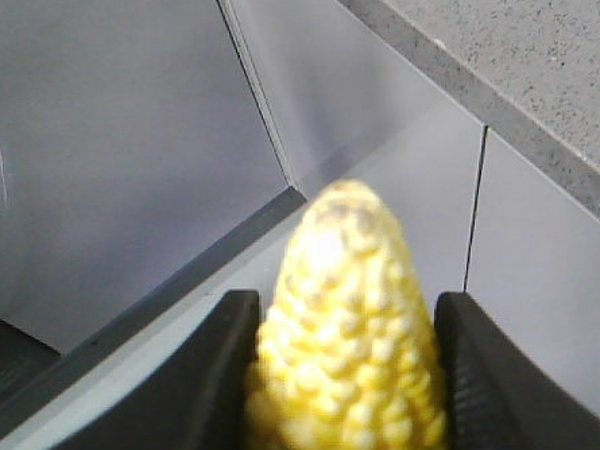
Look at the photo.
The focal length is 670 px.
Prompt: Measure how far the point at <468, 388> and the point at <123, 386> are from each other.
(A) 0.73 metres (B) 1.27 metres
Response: B

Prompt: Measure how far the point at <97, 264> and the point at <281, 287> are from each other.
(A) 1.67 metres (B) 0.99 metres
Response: B

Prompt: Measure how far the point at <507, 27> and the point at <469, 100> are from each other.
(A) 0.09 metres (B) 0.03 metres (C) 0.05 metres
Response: C

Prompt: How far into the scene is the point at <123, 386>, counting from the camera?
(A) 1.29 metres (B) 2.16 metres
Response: A

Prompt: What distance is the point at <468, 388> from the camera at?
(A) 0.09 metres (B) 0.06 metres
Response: A

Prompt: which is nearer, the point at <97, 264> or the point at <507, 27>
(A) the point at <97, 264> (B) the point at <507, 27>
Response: B

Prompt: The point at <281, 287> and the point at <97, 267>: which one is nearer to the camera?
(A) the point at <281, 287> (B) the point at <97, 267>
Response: A

